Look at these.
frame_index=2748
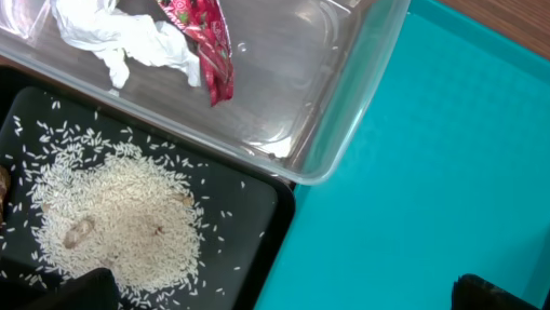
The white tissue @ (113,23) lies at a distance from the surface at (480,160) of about 37.0 centimetres.
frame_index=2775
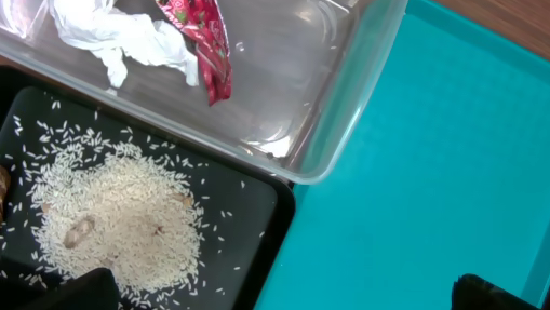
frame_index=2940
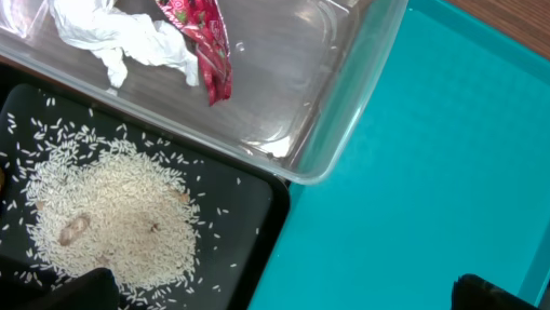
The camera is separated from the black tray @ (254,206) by 33.6 centimetres.
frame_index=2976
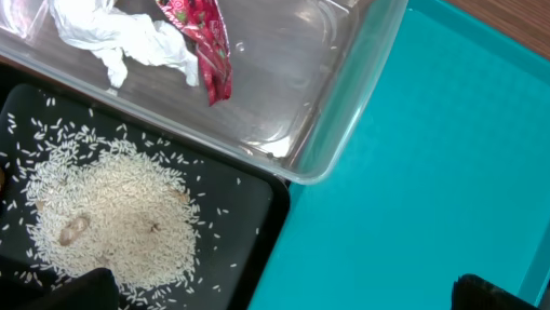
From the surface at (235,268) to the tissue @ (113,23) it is 23.6 centimetres.
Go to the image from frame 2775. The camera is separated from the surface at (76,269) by 31.7 centimetres.
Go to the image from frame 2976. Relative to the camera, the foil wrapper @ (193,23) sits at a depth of 29.0 centimetres.
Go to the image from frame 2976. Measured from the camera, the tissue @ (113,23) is 27.8 centimetres away.
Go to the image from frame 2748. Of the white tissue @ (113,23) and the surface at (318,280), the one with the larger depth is the surface at (318,280).
